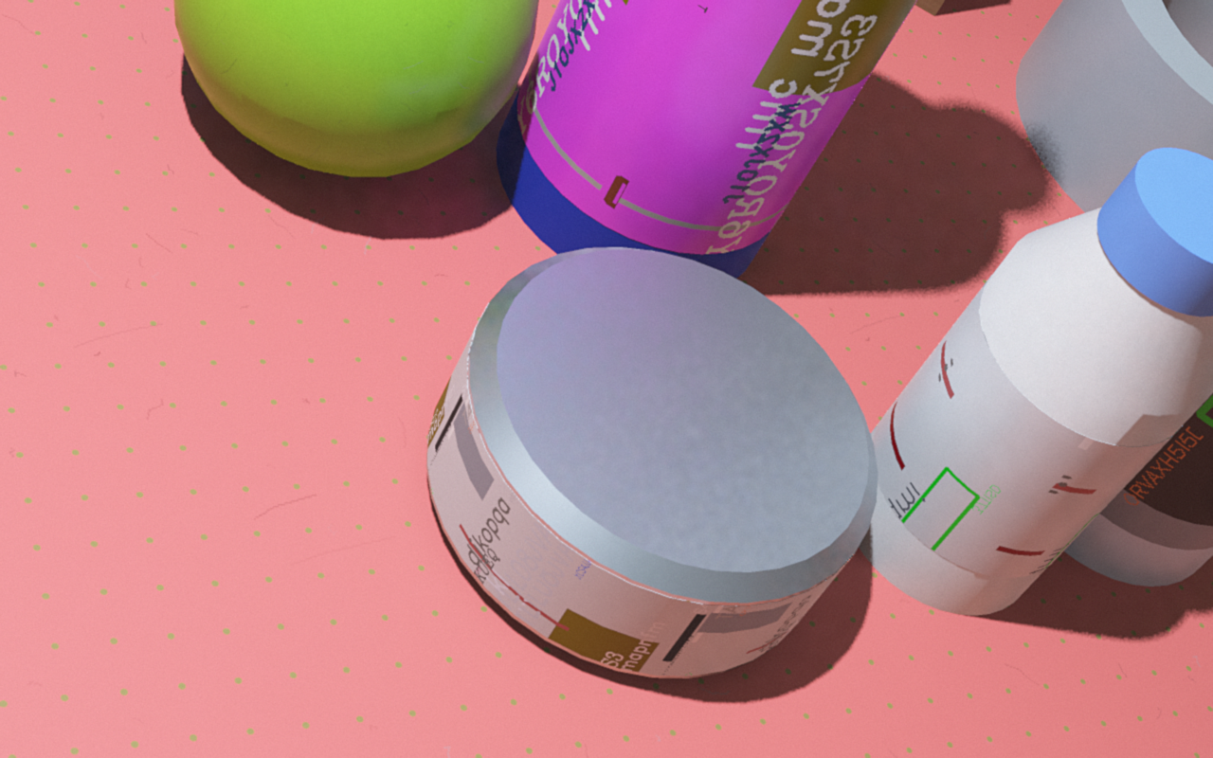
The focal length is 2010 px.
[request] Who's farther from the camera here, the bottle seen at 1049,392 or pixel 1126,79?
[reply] Pixel 1126,79 is the farther one.
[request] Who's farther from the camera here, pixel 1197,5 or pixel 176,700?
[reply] Pixel 1197,5 is the farther one.
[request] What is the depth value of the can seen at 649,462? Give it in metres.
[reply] Estimated at 0.370 meters.
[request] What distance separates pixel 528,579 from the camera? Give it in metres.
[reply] I'd estimate 0.368 meters.
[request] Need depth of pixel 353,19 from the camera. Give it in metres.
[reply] Pixel 353,19 sits about 0.386 meters away.
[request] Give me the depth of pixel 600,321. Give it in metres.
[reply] Its depth is about 0.388 meters.
